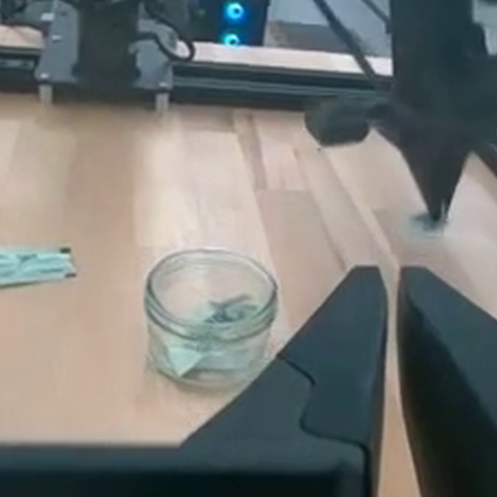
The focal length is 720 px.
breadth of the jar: 6.6 cm
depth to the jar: 39.8 cm
